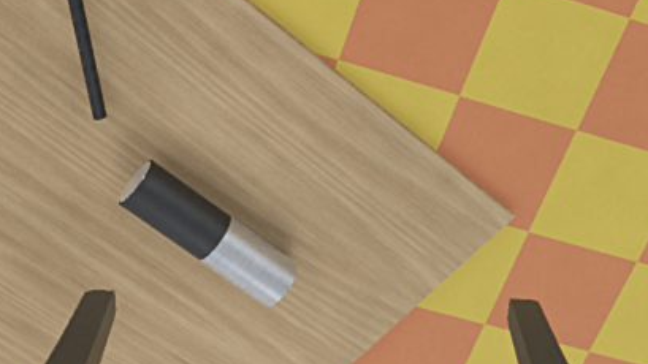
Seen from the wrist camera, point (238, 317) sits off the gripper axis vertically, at 91 mm down.
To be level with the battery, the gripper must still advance 109 mm.
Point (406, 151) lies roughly 129 mm from the fingertips.
